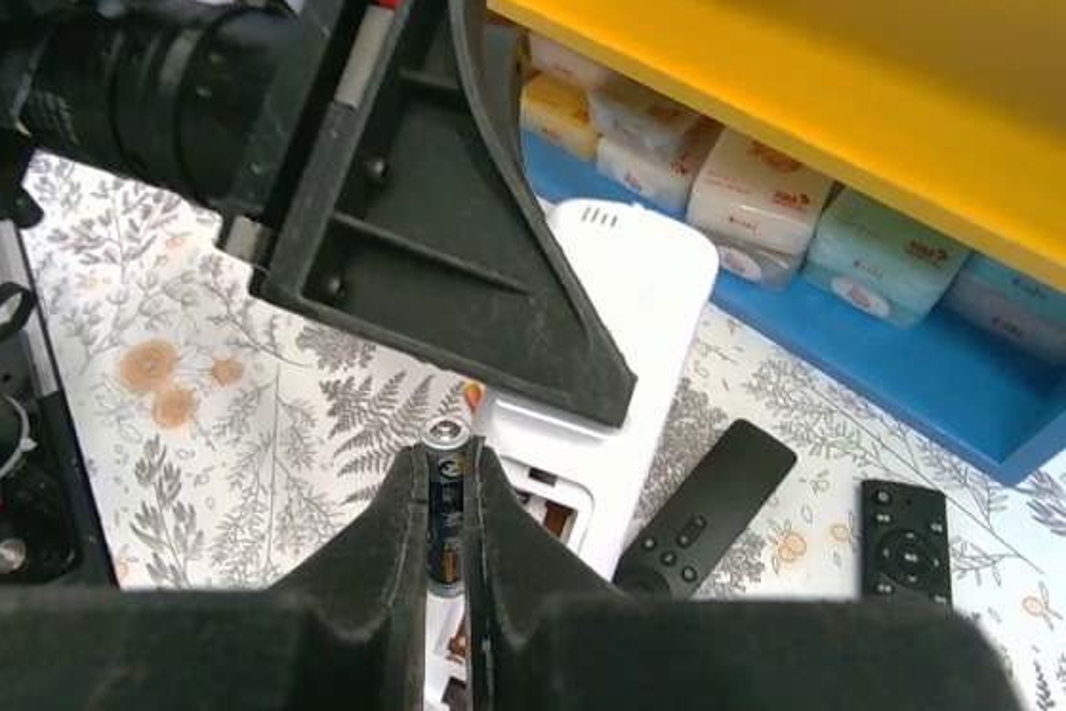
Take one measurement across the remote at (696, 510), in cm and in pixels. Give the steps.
Actual size ≈ 3.7 cm
Edges: (674, 493), (733, 541)
Apparent size = √((733 − 674)² + (541 − 493)²) = 76 px
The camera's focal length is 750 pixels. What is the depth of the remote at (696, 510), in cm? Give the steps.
Distance = focal length × actual size / apparent size = 750 × 3.7 / 76 = 36.5 cm
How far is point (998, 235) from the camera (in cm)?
29.4
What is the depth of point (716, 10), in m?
0.39
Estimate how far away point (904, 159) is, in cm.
32.0
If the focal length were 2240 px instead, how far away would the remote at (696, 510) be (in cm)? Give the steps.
Distance = focal length × actual size / apparent size = 2240 × 3.7 / 76 = 109.1 cm
